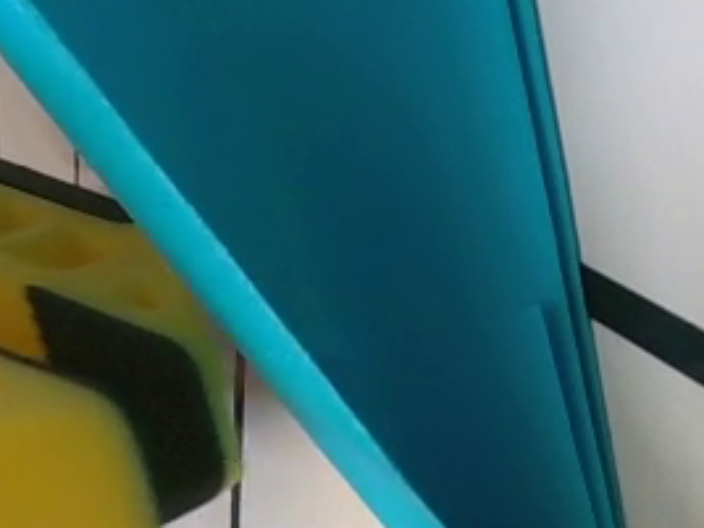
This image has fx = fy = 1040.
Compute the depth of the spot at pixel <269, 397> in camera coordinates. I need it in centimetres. 15.1cm or so.
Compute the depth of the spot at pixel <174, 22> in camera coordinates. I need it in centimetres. 7.8cm or so.
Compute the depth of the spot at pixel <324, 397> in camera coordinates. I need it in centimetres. 8.2cm or so.
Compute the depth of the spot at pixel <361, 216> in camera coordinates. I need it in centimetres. 8.2cm or so.
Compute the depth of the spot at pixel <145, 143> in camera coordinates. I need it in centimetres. 7.6cm or so.
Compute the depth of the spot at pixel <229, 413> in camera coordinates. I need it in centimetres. 10.2cm or so.
